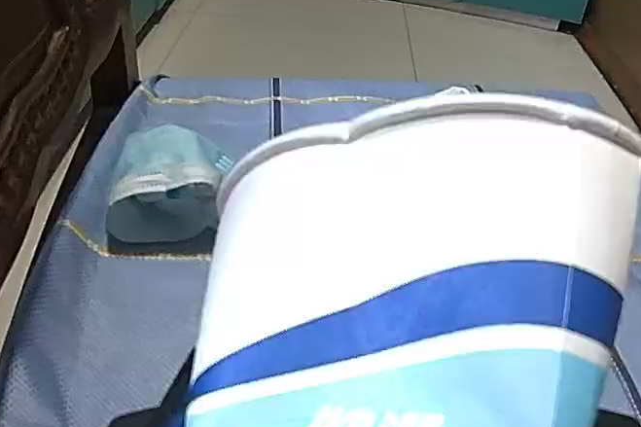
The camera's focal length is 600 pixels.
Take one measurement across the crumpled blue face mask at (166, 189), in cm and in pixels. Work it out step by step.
Real span: about 6.5 cm
Opposite edges: (155, 246), (180, 127)
Apparent span = sqrt((180 - 155)^2 + (246 - 127)^2) = 122 px
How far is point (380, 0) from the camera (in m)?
1.793
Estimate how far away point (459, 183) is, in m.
0.095
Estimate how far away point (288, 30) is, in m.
1.534
